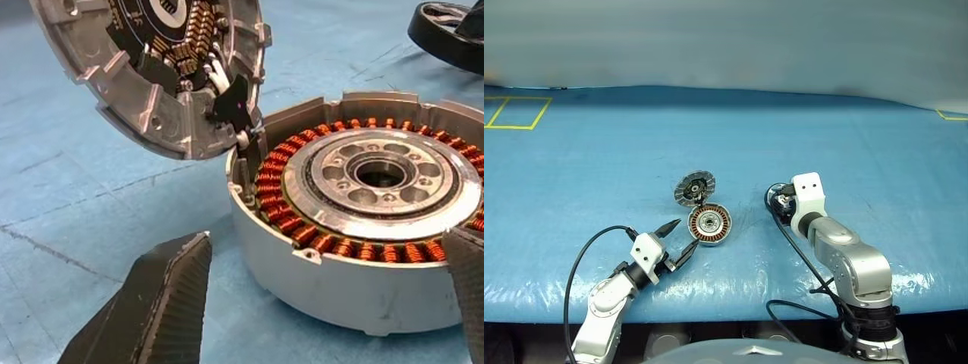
The distance from the camera to the point at x=17, y=139 is 240 millimeters.
Seen from the camera, the point at x=199, y=195 lies at a depth of 184 millimeters.
The distance between the lens and the silver hub at x=381, y=169 is 150 millimeters.
The straight-line distance between the point at x=394, y=314 and the silver hub at x=381, y=169 is 56 millimeters.
The distance from the point at x=445, y=270 to the point at x=380, y=207 is 29 millimeters.
